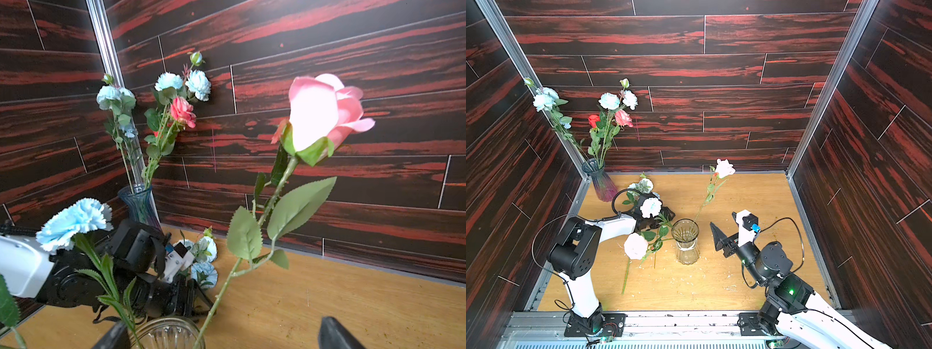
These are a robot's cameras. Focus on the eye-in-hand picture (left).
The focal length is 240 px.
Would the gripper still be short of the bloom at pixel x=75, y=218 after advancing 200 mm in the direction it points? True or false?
False
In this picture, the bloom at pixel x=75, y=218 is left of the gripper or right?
Left
